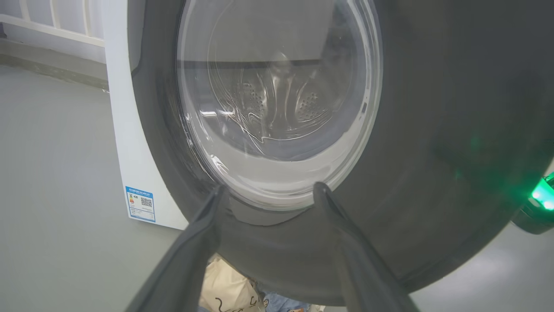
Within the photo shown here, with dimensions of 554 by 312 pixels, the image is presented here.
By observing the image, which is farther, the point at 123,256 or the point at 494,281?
the point at 494,281

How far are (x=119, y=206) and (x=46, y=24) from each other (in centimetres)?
129.6

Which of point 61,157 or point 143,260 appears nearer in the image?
point 143,260

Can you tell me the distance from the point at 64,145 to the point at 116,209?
41.1 cm

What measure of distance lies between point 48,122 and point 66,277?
75.6 centimetres

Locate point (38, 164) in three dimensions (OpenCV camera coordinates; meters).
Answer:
(-0.762, -0.011, 0.641)

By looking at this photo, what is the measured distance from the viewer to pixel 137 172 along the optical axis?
0.477 m

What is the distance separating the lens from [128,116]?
0.405m

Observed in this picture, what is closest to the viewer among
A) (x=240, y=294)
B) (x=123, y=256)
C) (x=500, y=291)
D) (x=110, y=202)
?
(x=240, y=294)

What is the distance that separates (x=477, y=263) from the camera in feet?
2.715

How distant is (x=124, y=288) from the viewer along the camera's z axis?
17.59 inches

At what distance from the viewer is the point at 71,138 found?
0.789m

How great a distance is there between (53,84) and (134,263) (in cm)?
127.2

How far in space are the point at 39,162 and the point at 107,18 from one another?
0.643 m

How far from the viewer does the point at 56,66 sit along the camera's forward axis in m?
1.110

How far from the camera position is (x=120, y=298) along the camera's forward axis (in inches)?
16.89

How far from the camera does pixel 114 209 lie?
1.954 ft

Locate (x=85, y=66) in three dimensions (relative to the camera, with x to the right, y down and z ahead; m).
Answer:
(-1.117, -0.591, 1.180)

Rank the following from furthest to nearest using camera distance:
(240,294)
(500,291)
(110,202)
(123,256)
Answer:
1. (500,291)
2. (110,202)
3. (123,256)
4. (240,294)

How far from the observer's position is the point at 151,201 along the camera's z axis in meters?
0.523

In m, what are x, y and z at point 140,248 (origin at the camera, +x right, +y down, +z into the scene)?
(-0.345, 0.202, 0.528)

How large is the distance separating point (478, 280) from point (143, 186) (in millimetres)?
1152

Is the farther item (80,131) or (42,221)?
(80,131)
